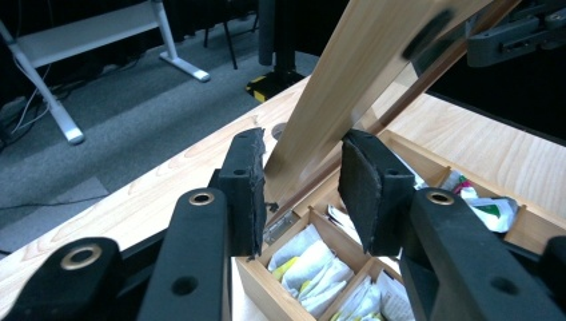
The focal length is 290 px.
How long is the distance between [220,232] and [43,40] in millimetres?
1939

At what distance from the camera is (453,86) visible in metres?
0.500

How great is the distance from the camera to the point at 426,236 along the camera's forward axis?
63 mm

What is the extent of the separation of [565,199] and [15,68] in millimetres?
2190

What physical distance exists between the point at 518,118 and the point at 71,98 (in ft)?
6.832

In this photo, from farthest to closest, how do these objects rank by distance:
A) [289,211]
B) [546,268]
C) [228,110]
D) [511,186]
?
[228,110] → [511,186] → [289,211] → [546,268]

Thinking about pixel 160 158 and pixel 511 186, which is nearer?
pixel 511 186

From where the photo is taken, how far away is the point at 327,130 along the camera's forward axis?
0.089 metres

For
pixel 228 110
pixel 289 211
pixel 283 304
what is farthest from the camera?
pixel 228 110

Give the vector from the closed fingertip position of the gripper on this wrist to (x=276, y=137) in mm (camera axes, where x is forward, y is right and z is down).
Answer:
(338, -19, -38)

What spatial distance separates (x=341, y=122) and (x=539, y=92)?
1.750 ft

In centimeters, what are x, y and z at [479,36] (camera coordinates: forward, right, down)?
(20.7, 14.2, -8.9)

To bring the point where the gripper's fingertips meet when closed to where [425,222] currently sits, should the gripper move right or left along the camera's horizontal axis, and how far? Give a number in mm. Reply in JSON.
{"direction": "right", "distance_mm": 22}

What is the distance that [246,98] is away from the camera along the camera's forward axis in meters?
1.686

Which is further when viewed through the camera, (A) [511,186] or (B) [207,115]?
(B) [207,115]

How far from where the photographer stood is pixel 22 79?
1.576 meters

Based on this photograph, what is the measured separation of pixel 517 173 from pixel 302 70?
1540mm

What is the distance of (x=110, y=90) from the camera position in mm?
1769

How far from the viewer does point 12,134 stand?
147.6 cm

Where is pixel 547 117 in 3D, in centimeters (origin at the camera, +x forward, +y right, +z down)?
(45.7, 42.1, -6.9)

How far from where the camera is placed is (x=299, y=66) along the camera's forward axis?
1.832 m

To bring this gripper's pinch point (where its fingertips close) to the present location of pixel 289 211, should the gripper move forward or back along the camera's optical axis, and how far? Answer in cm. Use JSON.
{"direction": "forward", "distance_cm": 15.2}

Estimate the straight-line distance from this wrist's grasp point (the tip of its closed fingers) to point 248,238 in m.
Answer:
0.040

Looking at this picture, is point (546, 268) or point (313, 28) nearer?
point (546, 268)

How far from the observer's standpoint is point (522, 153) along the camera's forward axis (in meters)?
0.417

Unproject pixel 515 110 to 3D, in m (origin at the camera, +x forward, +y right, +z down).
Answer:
(0.472, 0.383, -0.083)
